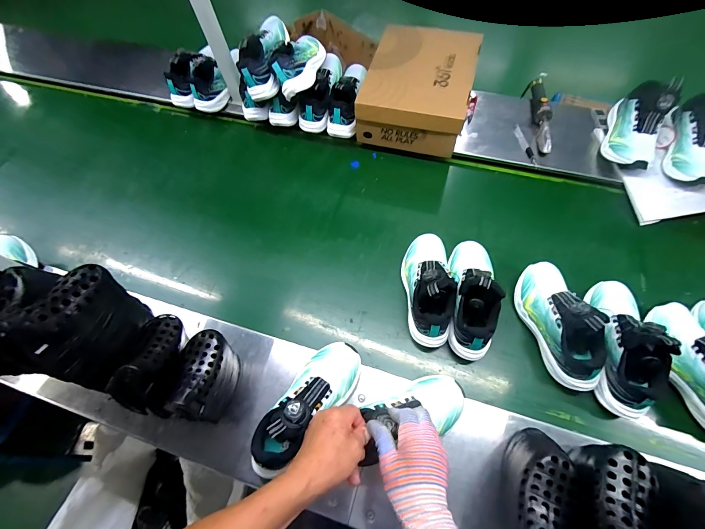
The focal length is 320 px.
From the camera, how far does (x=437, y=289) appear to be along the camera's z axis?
1.804 feet

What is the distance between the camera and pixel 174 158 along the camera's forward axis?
0.89 metres

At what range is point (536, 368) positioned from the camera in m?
0.60

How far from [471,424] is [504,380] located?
0.349 ft

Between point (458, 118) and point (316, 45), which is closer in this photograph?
point (458, 118)

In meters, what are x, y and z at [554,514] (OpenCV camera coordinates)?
(0.241, 0.299, 0.382)

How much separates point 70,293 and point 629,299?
0.89 m

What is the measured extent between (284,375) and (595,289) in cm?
61.5

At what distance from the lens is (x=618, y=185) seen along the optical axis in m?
0.73

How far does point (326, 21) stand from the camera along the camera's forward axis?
58.12 inches

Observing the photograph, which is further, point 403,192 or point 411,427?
point 403,192

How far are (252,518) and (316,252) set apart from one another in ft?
1.65

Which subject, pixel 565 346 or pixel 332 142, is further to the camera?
pixel 332 142

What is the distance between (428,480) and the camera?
15.10 inches

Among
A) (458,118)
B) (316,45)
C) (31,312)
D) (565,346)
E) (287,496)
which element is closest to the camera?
(287,496)

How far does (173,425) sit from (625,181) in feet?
3.48

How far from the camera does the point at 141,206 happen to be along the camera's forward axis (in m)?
0.78

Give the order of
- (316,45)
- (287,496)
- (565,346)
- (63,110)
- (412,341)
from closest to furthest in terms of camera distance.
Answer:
(287,496)
(565,346)
(412,341)
(316,45)
(63,110)

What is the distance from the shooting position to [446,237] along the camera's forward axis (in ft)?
2.38

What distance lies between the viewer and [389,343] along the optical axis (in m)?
0.64

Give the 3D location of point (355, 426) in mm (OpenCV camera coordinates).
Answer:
(5, 230, 454)

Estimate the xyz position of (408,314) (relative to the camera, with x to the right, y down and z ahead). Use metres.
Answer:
(0.115, 0.103, 0.661)

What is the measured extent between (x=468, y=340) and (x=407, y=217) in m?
0.33
